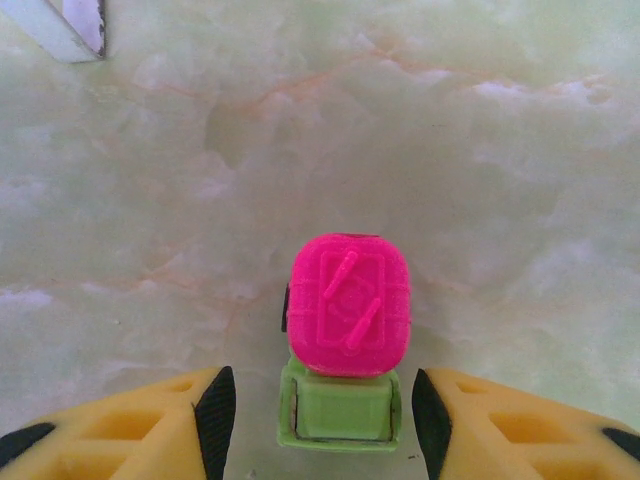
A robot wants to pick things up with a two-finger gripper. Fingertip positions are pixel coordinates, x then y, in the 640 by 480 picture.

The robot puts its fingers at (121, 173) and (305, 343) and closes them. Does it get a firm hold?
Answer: No

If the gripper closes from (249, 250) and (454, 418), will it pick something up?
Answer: Yes

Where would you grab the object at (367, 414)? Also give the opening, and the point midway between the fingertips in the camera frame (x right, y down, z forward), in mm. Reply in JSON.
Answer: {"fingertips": [[241, 336], [433, 340]], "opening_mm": 49, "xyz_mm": [4, 25, 100]}

